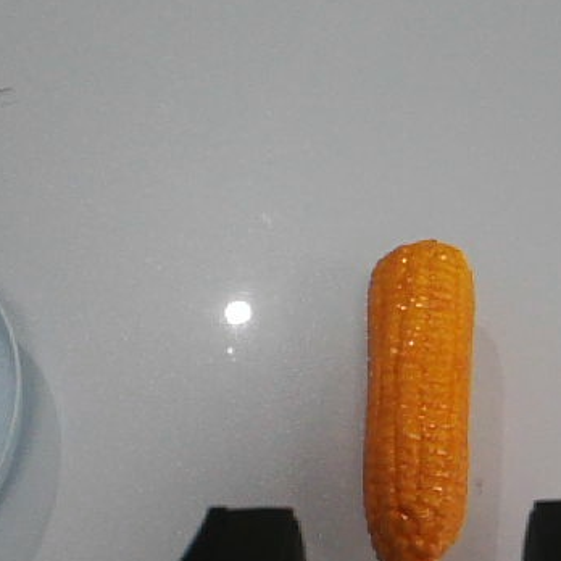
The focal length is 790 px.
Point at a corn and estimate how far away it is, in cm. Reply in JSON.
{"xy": [423, 284], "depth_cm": 30.9}
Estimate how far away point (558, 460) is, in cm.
31.9
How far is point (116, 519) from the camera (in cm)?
31.6
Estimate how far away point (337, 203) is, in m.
0.38
